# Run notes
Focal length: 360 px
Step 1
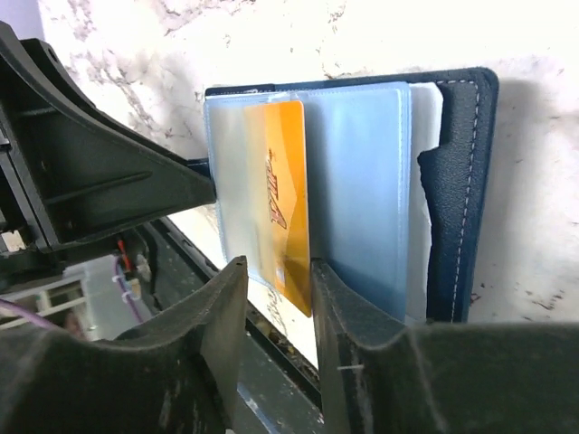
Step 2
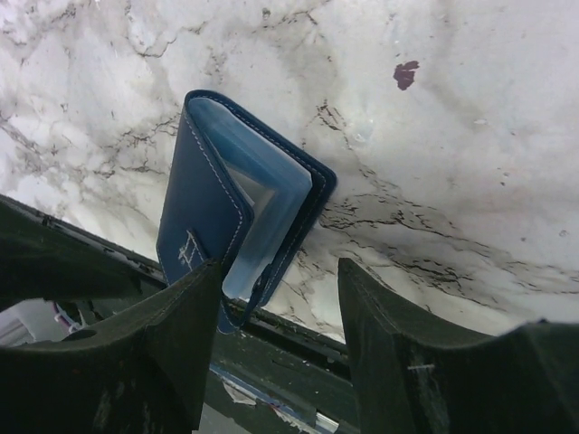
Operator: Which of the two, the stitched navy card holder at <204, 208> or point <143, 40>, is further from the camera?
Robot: Point <143, 40>.
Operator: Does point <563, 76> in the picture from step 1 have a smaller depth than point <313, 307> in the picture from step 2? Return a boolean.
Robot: True
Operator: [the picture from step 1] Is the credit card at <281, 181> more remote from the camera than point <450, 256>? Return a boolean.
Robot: True
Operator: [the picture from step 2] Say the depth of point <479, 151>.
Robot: 117 mm.
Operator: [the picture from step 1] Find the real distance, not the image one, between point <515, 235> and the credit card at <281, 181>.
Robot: 83 mm.
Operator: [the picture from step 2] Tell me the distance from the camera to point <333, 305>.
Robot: 188 mm.
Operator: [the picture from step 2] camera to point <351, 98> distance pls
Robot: 134 mm.
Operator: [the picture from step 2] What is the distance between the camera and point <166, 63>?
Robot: 179 mm.
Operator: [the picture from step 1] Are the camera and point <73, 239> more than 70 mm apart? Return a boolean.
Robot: True
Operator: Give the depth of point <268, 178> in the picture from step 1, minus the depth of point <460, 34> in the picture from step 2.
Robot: 46 mm.
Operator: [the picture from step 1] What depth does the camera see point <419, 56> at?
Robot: 110 mm.
